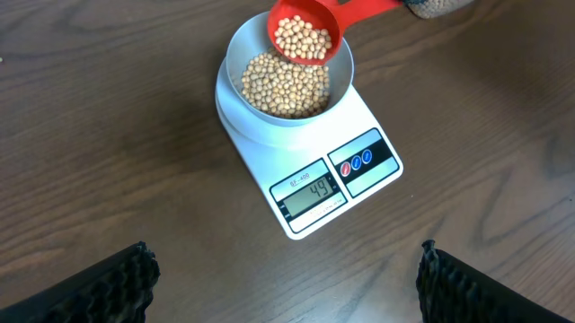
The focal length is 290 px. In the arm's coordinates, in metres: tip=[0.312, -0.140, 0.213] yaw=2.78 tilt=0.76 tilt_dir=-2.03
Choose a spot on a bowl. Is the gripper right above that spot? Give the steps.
Bowl: pixel (235, 54)
Where the gripper would land: (268, 256)
Gap right in the image ≈ -0.039 m
Gap up in the image ≈ 0.186 m
Image right, in the arm's axes = (cos(yaw), sin(yaw)) = (cos(2.78), sin(2.78)) = (-0.935, 0.354)
Image up, in the arm's axes = (-sin(yaw), cos(yaw)) = (-0.354, -0.935)
Move = gap right × image right + gap up × image up = -0.039 × (-0.935, 0.354) + 0.186 × (-0.354, -0.935) = (-0.029, -0.188) m
New position = tip + move = (0.312, -0.140) + (-0.029, -0.188) = (0.283, -0.328) m
Distance to move = √((-0.029)² + (-0.188)²) = 0.190 m
Lined up (within 0.02 m)? 0.190 ≥ 0.02, so no
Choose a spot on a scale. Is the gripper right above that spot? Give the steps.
Scale: pixel (269, 157)
Where the gripper would land: (268, 256)
Gap right in the image ≈ -0.004 m
Gap up in the image ≈ 0.100 m
Image right, in the arm's axes = (cos(yaw), sin(yaw)) = (cos(2.78), sin(2.78)) = (-0.935, 0.354)
Image up, in the arm's axes = (-sin(yaw), cos(yaw)) = (-0.354, -0.935)
Move = gap right × image right + gap up × image up = -0.004 × (-0.935, 0.354) + 0.100 × (-0.354, -0.935) = (-0.032, -0.095) m
New position = tip + move = (0.312, -0.140) + (-0.032, -0.095) = (0.280, -0.235) m
Distance to move = √((-0.032)² + (-0.095)²) = 0.100 m
Lined up (within 0.02 m)? 0.100 ≥ 0.02, so no
